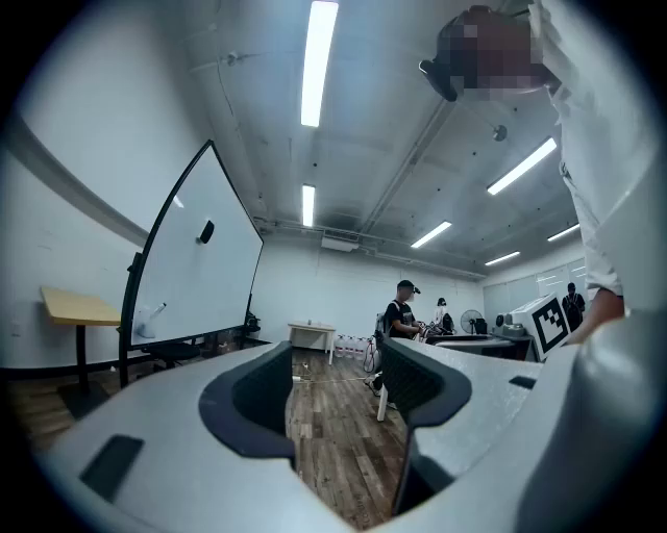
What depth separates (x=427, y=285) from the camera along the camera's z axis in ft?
16.444

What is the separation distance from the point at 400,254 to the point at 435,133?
12.384 feet

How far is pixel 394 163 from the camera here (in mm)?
2397

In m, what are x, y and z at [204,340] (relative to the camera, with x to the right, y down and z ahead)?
(-2.557, 1.505, 2.377)

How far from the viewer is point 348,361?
11.374 ft

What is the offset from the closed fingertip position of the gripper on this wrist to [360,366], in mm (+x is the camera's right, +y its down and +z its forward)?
(543, 2292, 3086)

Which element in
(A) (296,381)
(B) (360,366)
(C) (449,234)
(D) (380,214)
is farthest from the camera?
(C) (449,234)

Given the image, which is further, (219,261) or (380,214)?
(380,214)

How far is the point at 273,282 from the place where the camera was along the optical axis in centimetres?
422.5

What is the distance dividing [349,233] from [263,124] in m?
2.996

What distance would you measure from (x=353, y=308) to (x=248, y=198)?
3.897 m

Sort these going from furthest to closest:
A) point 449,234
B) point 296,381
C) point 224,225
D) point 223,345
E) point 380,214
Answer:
point 449,234
point 380,214
point 223,345
point 296,381
point 224,225

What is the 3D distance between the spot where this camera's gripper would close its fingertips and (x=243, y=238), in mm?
1325

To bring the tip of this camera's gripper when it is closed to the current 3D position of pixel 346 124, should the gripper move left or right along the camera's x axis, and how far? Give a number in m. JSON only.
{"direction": "right", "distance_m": 0.143}

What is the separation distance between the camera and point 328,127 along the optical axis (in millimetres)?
1854

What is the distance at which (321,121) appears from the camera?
5.764ft

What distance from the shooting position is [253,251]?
57.27 inches

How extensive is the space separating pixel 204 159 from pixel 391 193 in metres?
3.145

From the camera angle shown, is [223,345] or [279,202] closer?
[223,345]

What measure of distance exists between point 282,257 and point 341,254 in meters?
1.748

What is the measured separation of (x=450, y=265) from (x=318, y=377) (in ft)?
19.180

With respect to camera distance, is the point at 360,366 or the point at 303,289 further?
the point at 303,289

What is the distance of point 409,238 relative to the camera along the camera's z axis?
4875 mm

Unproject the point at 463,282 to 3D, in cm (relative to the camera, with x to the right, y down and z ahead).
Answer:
(515.1, 75.1, 535.5)

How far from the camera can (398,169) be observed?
249.0 cm

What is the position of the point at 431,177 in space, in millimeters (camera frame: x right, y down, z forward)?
(1906, -1725, 2619)

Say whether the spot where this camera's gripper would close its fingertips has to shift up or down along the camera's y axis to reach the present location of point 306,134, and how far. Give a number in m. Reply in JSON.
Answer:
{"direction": "up", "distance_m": 2.012}
